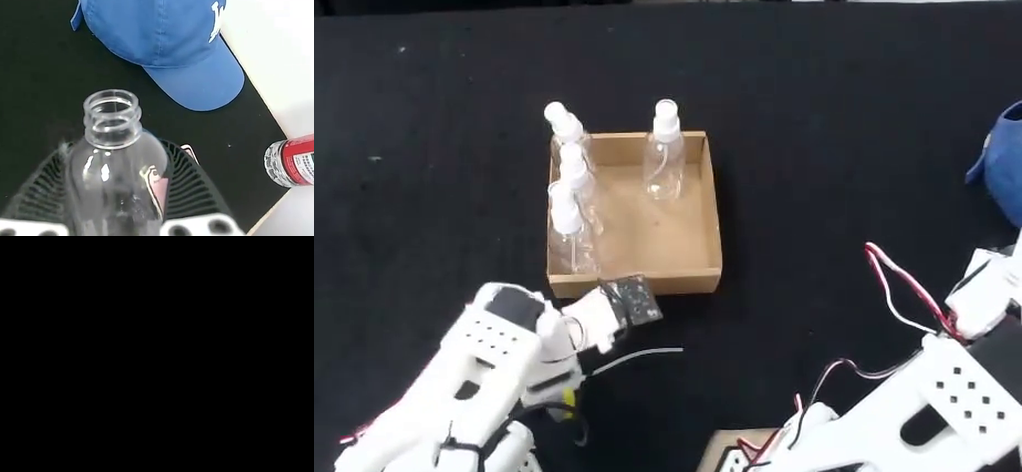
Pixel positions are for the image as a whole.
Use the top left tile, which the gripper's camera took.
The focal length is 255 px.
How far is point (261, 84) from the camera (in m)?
0.395
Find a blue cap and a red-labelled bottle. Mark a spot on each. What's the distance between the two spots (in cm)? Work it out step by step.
Blue cap: at (161, 31), depth ~ 27.6 cm
Red-labelled bottle: at (294, 161), depth ~ 30.3 cm
Difference in the image plane ~ 21.6 cm
Depth difference = 30.3 - 27.6 = 2.7 cm
Distance = sqrt(difference in the image plane**2 + depth difference**2) = sqrt(21.6**2 + 2.7**2) = 21.8 cm
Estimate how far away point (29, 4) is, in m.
0.305
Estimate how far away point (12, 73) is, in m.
0.277
